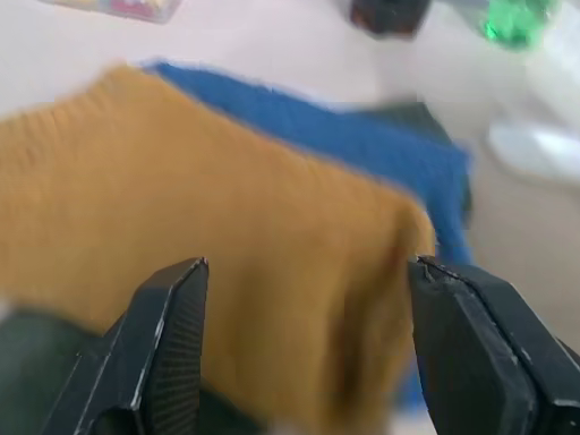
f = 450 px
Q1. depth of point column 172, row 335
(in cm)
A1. 7 cm

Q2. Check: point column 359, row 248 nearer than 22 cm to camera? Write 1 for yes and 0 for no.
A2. 1

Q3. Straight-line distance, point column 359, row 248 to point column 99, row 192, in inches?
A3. 3 in

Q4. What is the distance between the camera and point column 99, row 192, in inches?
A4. 5 in

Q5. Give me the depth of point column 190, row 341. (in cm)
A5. 8 cm

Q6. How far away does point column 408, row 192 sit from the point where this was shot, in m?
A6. 0.14 m

